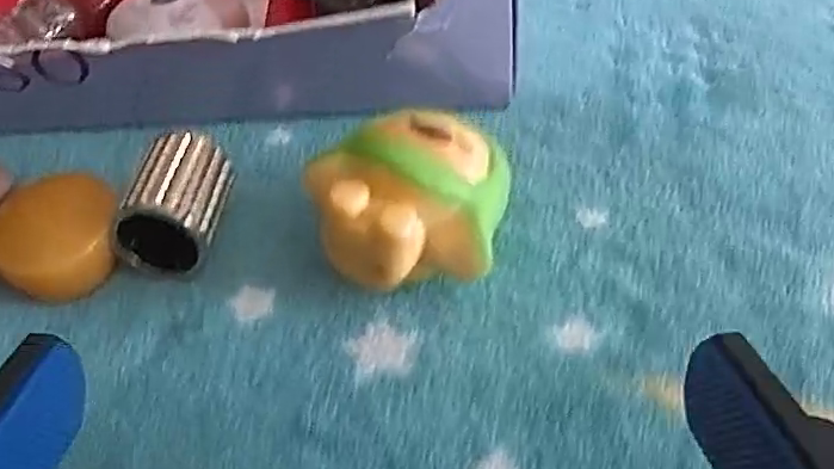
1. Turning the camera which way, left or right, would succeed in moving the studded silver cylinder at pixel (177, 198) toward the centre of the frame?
left
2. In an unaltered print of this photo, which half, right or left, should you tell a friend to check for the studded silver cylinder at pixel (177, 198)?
left
